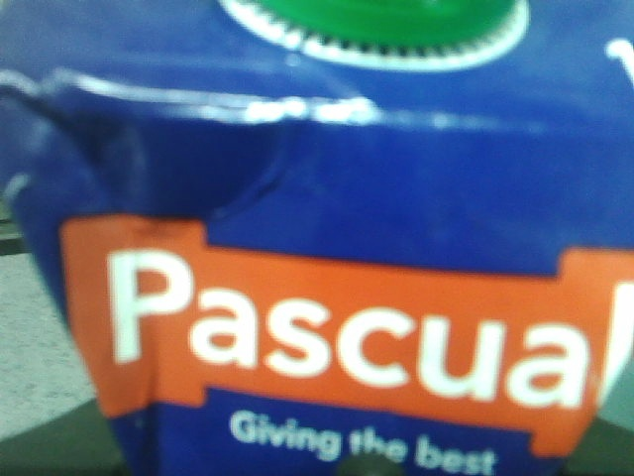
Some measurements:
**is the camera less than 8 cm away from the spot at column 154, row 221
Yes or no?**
yes

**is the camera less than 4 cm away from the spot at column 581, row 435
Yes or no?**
no

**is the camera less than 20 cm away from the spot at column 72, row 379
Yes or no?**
no

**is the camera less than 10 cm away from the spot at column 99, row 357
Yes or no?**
yes

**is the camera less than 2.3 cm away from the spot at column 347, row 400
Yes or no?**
no

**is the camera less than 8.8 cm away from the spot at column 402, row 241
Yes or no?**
yes

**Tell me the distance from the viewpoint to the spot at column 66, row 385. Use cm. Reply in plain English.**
Maybe 27 cm.

